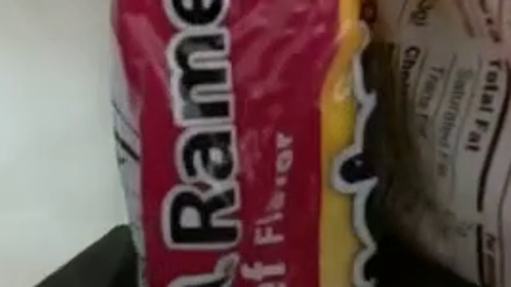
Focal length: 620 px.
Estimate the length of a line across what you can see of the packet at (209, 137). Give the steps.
True span ≈ 2.8 cm
Edge pixels: (116, 141), (352, 133)
Span in the image = √((352 − 116)² + (141 − 133)²) = 236 px
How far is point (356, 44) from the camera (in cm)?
7.1
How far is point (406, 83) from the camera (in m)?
0.084
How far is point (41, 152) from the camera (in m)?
0.184
